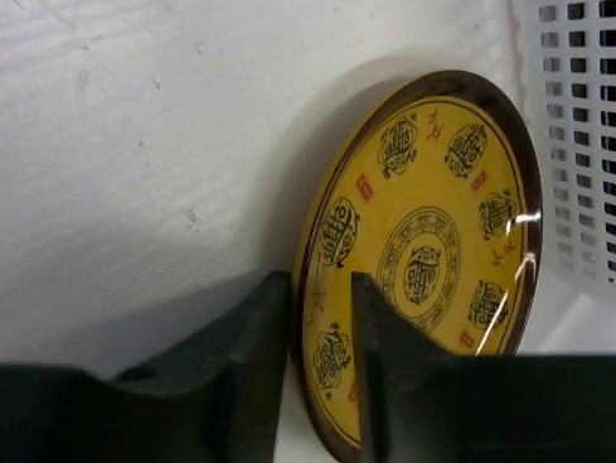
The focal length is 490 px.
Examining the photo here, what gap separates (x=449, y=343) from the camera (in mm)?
189

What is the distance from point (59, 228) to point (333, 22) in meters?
0.083

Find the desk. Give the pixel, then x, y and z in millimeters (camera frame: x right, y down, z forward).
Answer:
(120, 109), at (-37, -24, 99)

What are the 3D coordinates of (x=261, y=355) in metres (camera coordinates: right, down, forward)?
(-0.010, 0.026, 0.104)

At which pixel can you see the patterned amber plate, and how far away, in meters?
[435,247], 0.173 meters

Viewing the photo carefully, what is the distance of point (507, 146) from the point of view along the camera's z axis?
7.13 inches

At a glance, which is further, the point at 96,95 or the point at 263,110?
the point at 263,110

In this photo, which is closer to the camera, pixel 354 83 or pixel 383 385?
pixel 383 385

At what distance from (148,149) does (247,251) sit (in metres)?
0.035

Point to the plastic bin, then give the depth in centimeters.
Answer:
(611, 109), 18.2 centimeters

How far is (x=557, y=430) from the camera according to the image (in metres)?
0.030

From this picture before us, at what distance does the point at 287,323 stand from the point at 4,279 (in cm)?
6.7

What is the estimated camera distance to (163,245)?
0.110 metres

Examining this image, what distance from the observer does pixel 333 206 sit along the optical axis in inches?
5.33

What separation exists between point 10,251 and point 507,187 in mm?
166

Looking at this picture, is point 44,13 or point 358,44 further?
point 358,44

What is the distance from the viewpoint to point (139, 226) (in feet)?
0.347

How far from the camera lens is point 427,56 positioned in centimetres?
15.5

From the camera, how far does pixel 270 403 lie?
0.376 feet

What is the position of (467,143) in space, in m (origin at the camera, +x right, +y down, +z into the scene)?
(0.056, -0.031, 0.169)
